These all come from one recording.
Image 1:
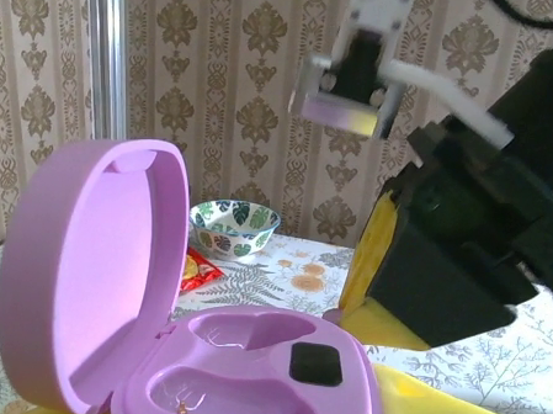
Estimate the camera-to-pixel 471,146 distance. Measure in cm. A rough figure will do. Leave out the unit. 18
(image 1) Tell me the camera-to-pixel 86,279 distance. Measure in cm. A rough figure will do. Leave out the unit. 7
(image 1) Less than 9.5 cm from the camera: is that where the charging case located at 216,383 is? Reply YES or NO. YES.
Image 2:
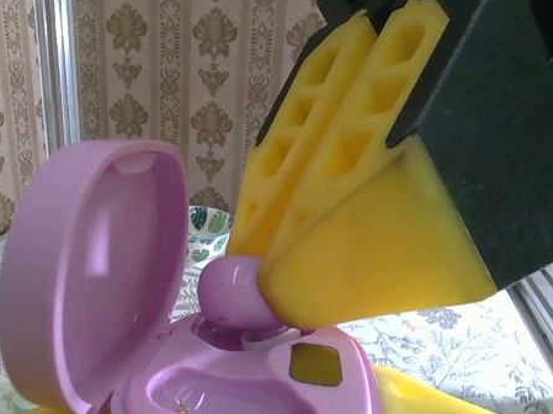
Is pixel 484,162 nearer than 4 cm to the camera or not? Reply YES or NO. NO.
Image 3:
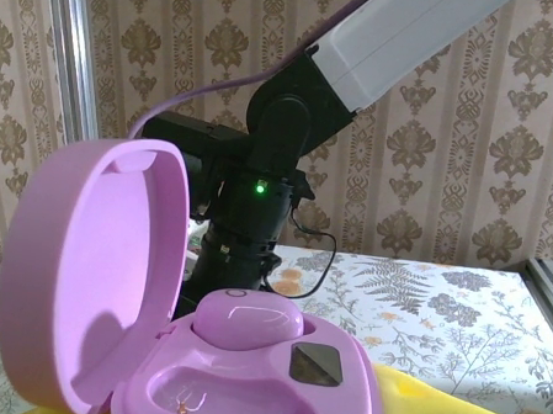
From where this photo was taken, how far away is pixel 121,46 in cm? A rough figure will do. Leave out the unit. 76
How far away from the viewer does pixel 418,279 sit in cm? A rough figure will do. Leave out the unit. 65
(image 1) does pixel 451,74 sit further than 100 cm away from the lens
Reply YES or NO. NO.
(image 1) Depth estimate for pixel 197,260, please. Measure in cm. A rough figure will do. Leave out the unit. 59
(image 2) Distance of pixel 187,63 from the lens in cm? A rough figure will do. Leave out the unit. 73
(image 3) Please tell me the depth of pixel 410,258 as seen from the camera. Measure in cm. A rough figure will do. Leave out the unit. 77
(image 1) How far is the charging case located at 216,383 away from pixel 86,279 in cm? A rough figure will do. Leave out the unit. 3
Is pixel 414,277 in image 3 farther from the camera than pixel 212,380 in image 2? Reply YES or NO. YES.
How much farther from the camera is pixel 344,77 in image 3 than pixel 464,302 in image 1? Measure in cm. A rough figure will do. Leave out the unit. 14
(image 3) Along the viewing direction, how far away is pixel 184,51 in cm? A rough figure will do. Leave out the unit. 74
